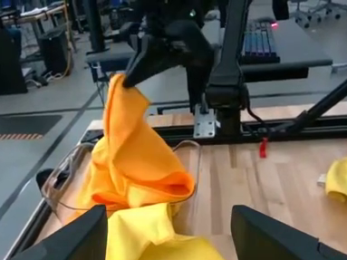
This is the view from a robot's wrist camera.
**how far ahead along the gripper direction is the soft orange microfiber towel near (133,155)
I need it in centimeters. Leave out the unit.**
33.9

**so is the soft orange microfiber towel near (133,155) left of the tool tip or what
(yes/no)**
yes

